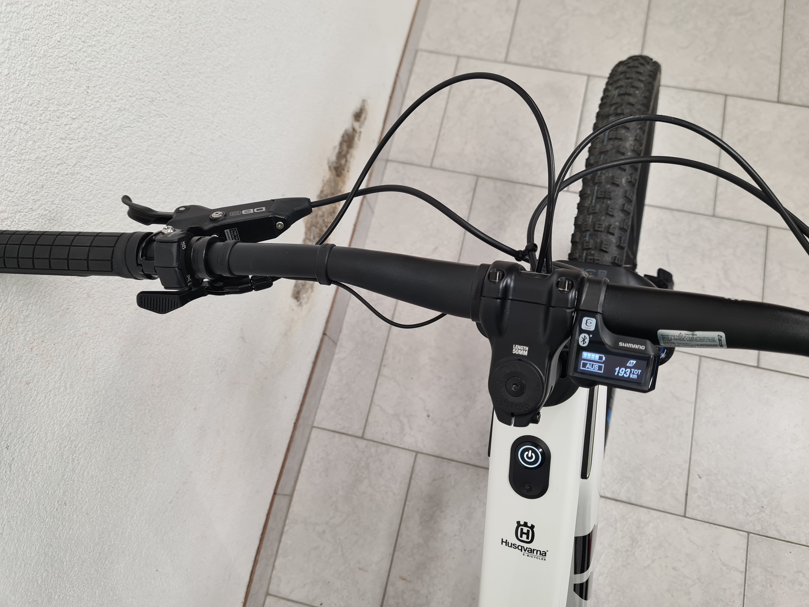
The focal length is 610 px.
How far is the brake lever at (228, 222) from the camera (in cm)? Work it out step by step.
Edge pixels: (128, 211), (310, 213)
Actual size ≈ 13.6 cm
Size in the image = √((310 - 128)² + (213 - 211)²) = 182 px
Depth = focal length × actual size / size in the image = 610 × 13.6 / 182 = 45.6 cm
